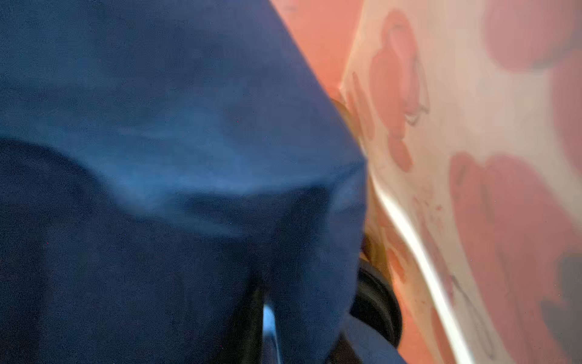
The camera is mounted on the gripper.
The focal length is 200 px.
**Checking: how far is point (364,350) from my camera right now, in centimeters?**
around 8.8 centimeters

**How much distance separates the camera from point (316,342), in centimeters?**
around 6.4 centimeters

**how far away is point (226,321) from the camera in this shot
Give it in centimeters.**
around 8.4 centimeters

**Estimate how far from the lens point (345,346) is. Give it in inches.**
around 2.3 inches

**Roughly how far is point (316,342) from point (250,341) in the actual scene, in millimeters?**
around 21 millimeters

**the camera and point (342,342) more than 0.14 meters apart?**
no

